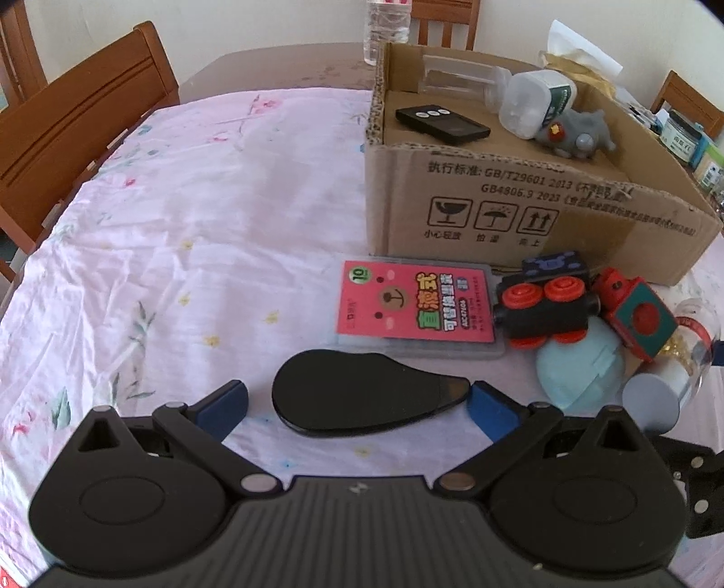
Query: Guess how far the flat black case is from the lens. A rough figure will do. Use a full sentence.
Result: The distance between the camera and the flat black case comes out to 142 millimeters.
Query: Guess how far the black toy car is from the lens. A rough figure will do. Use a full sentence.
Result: The distance between the camera and the black toy car comes out to 134 millimeters.
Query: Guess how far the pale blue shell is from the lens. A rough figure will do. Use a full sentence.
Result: The distance between the camera and the pale blue shell comes out to 133 millimeters.
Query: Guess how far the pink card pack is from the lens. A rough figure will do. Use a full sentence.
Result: The distance between the camera and the pink card pack comes out to 165 millimeters.
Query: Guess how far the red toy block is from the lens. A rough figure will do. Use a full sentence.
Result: The distance between the camera and the red toy block comes out to 126 millimeters.
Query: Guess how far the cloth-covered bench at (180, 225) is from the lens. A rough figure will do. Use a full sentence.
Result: The distance between the camera and the cloth-covered bench comes out to 206 millimeters.
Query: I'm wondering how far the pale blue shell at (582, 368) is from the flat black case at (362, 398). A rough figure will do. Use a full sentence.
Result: A string stretched from the flat black case to the pale blue shell would measure 106 millimeters.
